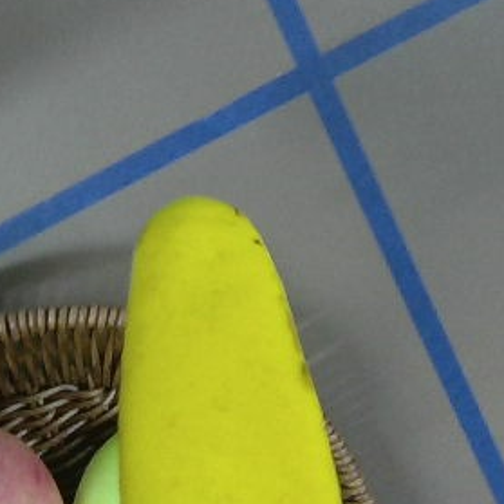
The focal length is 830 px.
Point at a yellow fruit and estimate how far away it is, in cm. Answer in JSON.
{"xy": [230, 494], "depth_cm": 12.9}
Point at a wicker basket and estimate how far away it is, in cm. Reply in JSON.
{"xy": [35, 373], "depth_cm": 27.8}
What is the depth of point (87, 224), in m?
0.300
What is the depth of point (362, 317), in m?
0.316
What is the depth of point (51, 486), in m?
0.252
